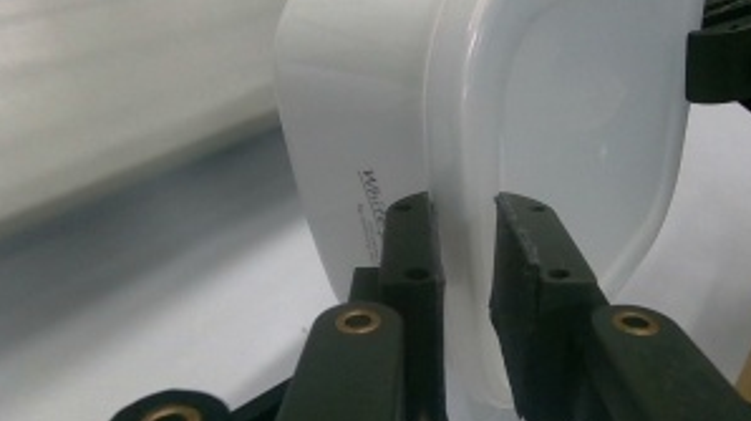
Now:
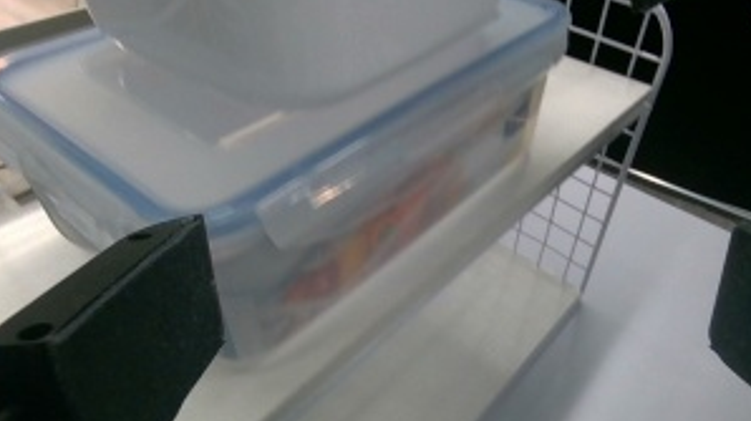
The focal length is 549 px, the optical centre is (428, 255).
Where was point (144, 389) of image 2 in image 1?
on the gripper
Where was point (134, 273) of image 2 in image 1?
on the gripper
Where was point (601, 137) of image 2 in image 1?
out of view
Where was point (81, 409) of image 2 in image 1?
on the gripper
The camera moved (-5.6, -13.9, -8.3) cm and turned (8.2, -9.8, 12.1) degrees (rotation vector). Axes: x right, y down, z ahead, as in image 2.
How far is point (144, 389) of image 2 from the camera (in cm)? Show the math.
In image 1: it moves with the camera, so can't triangulate
Depth ~ 7.5 cm
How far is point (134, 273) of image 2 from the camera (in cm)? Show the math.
In image 1: it moves with the camera, so can't triangulate
Depth ~ 7.3 cm
